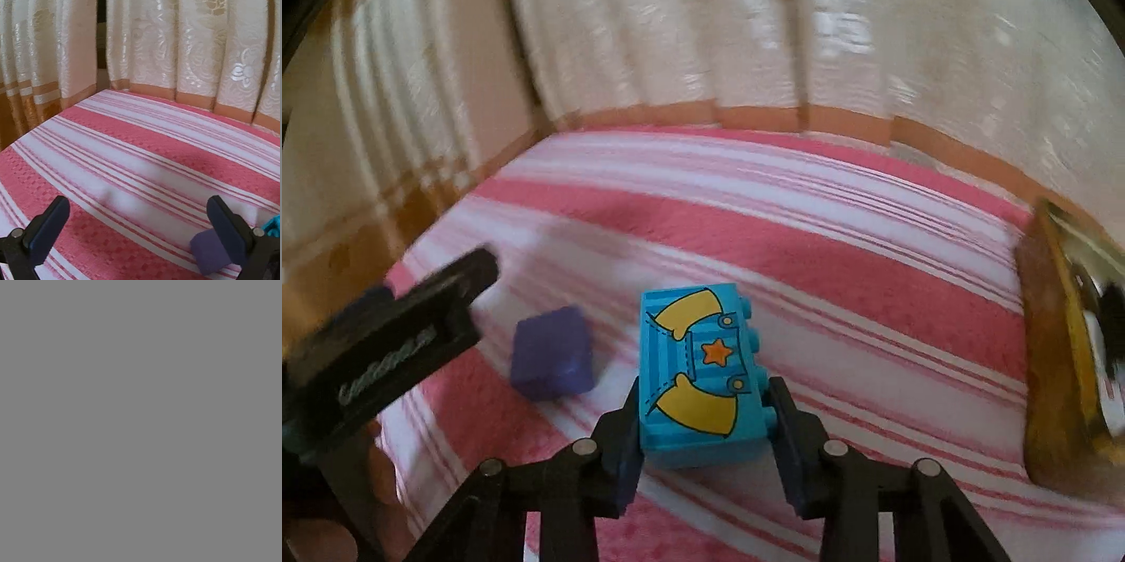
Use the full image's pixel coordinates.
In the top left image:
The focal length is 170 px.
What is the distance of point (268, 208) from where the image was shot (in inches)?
5.94

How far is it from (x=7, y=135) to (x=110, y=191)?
0.894 m

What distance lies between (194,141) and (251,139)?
0.429 feet

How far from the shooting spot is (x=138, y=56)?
0.360 m

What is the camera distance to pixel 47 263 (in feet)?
0.331

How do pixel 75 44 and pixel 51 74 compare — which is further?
pixel 51 74

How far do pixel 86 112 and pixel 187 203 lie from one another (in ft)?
0.877

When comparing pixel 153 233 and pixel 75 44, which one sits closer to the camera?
pixel 153 233

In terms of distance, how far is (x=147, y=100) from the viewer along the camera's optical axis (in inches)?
15.17

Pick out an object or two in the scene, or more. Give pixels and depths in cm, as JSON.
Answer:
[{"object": "purple block", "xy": [208, 252], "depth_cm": 10.4}]

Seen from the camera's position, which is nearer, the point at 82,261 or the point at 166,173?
the point at 82,261

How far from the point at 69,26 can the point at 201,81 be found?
30.3 centimetres

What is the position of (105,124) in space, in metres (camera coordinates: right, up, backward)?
(-0.063, 0.029, -0.295)

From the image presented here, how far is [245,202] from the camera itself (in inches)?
6.41

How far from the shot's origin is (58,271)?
0.098 meters

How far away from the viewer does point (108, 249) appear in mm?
122

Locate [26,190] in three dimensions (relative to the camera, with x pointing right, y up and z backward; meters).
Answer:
(-0.142, -0.061, -0.165)

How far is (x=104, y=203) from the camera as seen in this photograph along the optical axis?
0.163 metres
